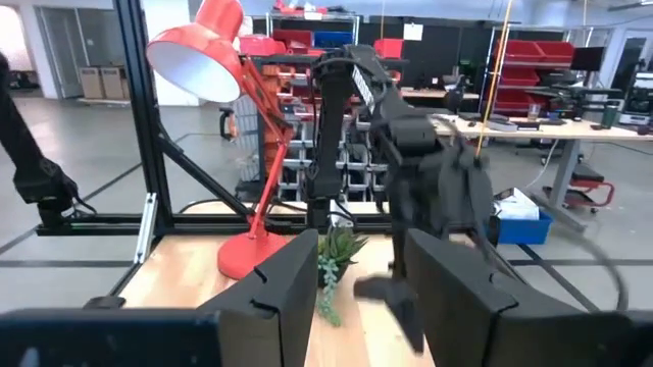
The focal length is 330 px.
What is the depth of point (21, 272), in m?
1.877
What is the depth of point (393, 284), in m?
0.336
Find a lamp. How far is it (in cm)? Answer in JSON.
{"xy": [194, 57], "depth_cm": 41.4}
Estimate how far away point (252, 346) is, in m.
0.045
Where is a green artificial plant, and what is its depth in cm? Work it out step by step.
Pixel: (341, 245)
Edge pixels: (319, 314), (347, 228)
Size in pixels = sqrt((347 - 319)^2 + (314 - 228)^2) = 90 px
True size ≈ 15.1 cm
Depth = focal length * true size / size in pixels = 330 * 15.1 / 90 = 55.4 cm
